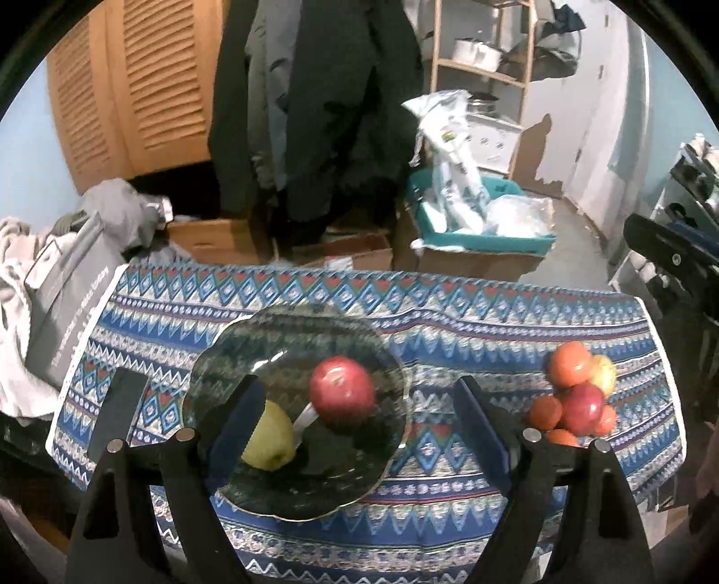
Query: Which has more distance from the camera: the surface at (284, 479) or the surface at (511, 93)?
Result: The surface at (511, 93)
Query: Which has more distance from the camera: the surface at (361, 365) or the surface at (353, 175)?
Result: The surface at (353, 175)
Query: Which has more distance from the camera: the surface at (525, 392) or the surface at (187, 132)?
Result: The surface at (187, 132)
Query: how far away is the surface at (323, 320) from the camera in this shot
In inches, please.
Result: About 12.9in
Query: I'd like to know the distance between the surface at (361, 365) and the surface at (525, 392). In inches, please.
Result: About 8.9in
